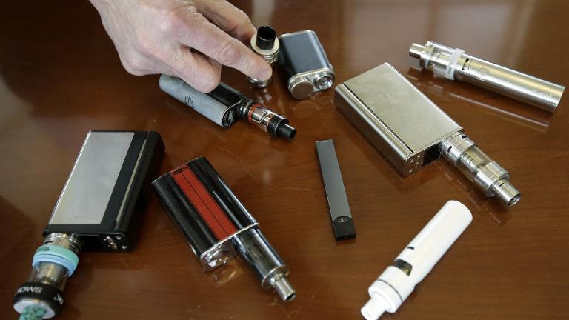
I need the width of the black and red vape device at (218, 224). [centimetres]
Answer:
4.8 centimetres
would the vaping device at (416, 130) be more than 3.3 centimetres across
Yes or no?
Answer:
yes
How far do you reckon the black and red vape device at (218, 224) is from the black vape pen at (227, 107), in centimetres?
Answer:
11.6 centimetres
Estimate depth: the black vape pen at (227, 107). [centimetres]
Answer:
61.4 centimetres
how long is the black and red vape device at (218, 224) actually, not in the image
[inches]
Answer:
4.9 inches
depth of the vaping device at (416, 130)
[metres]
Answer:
0.579 metres
